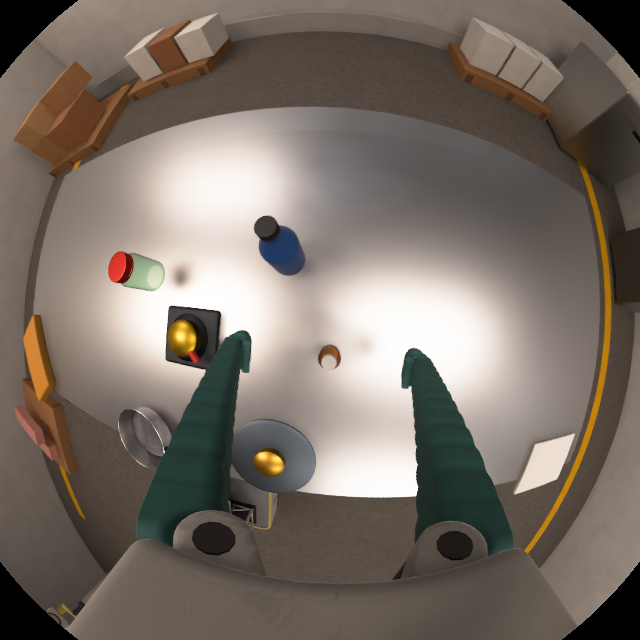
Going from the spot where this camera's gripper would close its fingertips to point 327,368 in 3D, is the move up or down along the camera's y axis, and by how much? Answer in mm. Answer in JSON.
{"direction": "down", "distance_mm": 28}

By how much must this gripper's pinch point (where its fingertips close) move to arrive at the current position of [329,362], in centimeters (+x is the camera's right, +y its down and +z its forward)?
(0.5, 1.8, 7.0)

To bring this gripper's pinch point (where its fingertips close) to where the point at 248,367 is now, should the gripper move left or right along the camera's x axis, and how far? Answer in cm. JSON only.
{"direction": "left", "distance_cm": 9.0}

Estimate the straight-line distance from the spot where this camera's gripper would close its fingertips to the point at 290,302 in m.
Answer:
0.202

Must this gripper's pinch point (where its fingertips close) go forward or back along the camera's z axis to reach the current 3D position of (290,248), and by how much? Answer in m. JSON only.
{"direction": "forward", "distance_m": 0.052}

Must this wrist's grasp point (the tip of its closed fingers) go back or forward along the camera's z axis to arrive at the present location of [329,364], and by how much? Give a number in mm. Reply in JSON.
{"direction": "forward", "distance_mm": 70}

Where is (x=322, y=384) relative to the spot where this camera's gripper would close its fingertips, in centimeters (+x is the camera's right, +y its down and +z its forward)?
(-0.4, 8.0, 16.7)

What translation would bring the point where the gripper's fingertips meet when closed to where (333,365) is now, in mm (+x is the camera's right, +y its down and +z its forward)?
(12, 23, 70)

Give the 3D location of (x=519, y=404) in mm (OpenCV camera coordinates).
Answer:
(505, 214, 438)

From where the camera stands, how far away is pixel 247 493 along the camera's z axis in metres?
1.050

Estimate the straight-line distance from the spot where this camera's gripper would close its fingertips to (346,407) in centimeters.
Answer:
21.3

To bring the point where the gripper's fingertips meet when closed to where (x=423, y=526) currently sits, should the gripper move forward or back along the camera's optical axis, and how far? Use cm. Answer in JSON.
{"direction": "back", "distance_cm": 24.3}

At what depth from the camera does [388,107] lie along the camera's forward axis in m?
1.306

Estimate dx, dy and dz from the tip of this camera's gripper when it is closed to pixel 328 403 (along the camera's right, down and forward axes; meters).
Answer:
(0.008, 0.120, 0.166)

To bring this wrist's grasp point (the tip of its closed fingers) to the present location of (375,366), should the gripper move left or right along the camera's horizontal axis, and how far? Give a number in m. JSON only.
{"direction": "right", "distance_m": 0.100}

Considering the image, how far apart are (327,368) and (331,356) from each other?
0.065 feet

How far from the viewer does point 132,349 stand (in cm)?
49.3

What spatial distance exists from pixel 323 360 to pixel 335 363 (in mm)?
19

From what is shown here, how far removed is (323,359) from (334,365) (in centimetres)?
1.9

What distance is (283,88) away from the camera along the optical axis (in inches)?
53.30
